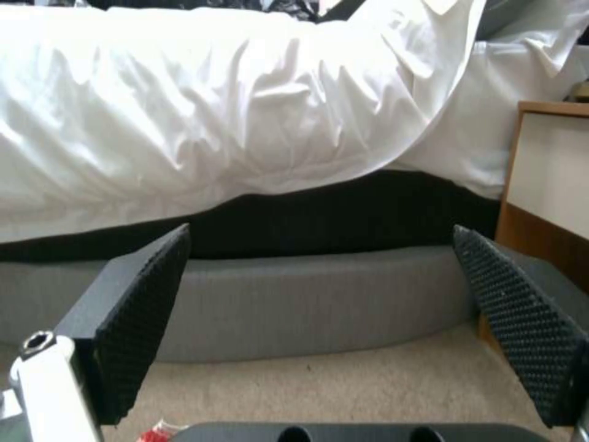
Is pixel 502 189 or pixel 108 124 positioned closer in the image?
pixel 108 124

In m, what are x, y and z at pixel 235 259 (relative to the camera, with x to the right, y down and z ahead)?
(-0.119, 0.059, 0.598)

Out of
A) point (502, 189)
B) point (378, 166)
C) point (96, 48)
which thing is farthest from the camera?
point (502, 189)

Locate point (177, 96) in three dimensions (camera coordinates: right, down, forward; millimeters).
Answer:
(-170, -135, 432)

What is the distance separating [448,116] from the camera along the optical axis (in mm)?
570

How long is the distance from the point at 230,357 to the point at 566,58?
2.579 ft

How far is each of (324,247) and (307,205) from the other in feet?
0.277

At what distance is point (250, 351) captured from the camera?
63.6cm

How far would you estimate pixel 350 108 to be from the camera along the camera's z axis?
473 mm

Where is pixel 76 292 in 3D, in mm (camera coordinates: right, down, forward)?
(-412, 102, 560)

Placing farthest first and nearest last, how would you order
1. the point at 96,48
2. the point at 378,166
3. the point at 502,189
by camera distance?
1. the point at 502,189
2. the point at 378,166
3. the point at 96,48

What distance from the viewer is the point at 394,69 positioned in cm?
46.6

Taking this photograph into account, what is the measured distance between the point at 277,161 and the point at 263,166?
23 millimetres

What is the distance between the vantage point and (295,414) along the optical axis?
57.3 centimetres

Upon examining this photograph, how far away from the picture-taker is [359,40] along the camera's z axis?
47.3 cm

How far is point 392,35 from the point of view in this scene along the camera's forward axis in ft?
1.533

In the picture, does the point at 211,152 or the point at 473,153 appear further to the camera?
the point at 473,153

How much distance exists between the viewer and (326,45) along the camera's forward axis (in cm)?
46.8

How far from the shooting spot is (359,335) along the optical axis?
2.174 ft

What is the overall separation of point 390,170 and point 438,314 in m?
0.307

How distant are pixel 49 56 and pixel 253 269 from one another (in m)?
0.389

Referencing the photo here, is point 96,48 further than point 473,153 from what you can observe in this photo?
No

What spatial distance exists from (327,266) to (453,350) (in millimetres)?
349
